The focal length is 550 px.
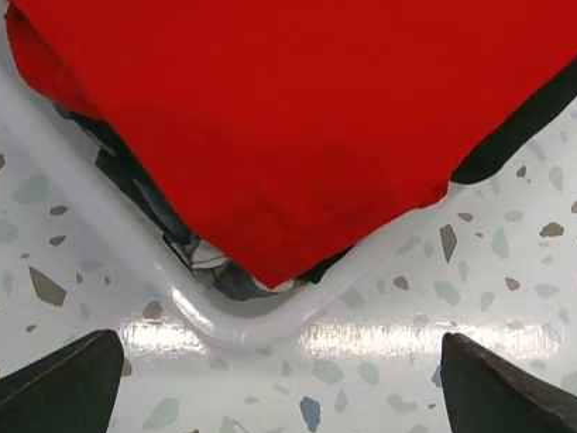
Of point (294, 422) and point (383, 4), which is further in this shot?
point (294, 422)

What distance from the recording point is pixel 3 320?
1.112 feet

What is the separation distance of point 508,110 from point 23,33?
218mm

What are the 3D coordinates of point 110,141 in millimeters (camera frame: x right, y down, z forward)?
(-81, -34, 257)

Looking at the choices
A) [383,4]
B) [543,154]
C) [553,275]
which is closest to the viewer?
[383,4]

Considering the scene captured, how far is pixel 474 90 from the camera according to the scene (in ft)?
0.786

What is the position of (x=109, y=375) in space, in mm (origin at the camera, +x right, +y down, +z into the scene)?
(-45, 40, 137)

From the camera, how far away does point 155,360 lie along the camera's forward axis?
0.338 meters

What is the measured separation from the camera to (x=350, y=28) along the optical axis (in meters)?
0.236

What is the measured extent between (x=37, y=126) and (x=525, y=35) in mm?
238

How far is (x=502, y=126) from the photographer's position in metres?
0.254

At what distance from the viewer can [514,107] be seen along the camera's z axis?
0.249m

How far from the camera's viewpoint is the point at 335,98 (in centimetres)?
22.1

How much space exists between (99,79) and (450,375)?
165mm

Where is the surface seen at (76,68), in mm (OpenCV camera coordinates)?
(-80, -56, 215)

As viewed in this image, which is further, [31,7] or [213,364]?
[213,364]

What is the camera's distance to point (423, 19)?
0.249 metres

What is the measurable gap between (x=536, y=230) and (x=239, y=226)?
0.255 metres

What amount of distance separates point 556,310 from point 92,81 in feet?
1.057

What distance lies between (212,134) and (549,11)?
0.185 meters

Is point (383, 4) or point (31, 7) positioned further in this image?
point (383, 4)

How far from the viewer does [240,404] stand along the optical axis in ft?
1.096

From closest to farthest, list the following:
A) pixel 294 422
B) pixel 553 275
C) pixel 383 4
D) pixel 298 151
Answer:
pixel 298 151 < pixel 383 4 < pixel 294 422 < pixel 553 275
